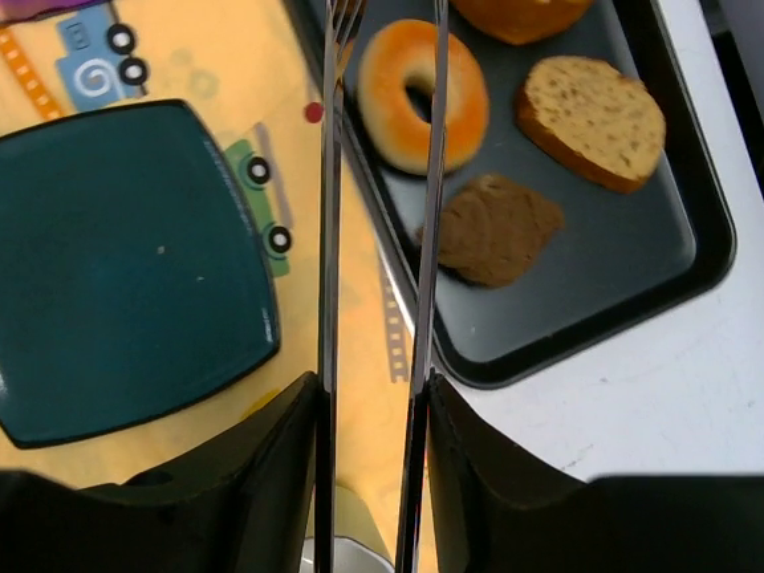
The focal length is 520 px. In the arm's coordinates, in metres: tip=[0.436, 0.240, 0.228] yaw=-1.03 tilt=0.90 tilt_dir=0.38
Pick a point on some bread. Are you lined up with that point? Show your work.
Bread: at (422, 93)
Where the gripper would land, going straight down: (327, 350)
Error right in the picture ≈ 0.057 m
Error up in the picture ≈ 0.167 m
Picture right, in the arm's axes = (cos(yaw), sin(yaw)) = (cos(-1.03), sin(-1.03)) = (0.515, -0.857)
Picture up, in the arm's axes = (-sin(yaw), cos(yaw)) = (0.857, 0.515)
Move = error right × picture right + error up × picture up = 0.057 × (0.515, -0.857) + 0.167 × (0.857, 0.515) = (0.172, 0.037) m
Goal = tip + move = (0.436, 0.240) + (0.172, 0.037) = (0.608, 0.277) m
Length of the move = √(0.172² + 0.037²) = 0.176 m
Lined up (within 0.02 m)? 0.176 ≥ 0.02, so no
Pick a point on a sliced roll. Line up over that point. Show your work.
Sliced roll: at (593, 118)
Where the gripper would land, going straight down: (327, 350)
Error right in the picture ≈ 0.178 m
Error up in the picture ≈ 0.161 m
Picture right, in the arm's axes = (cos(yaw), sin(yaw)) = (cos(-1.03), sin(-1.03)) = (0.515, -0.857)
Picture up, in the arm's axes = (-sin(yaw), cos(yaw)) = (0.857, 0.515)
Move = error right × picture right + error up × picture up = 0.178 × (0.515, -0.857) + 0.161 × (0.857, 0.515) = (0.230, -0.070) m
Goal = tip + move = (0.436, 0.240) + (0.230, -0.070) = (0.666, 0.170) m
Length of the move = √(0.230² + (-0.070)²) = 0.240 m
Lined up to begin with (within 0.02 m)? 0.240 ≥ 0.02, so no
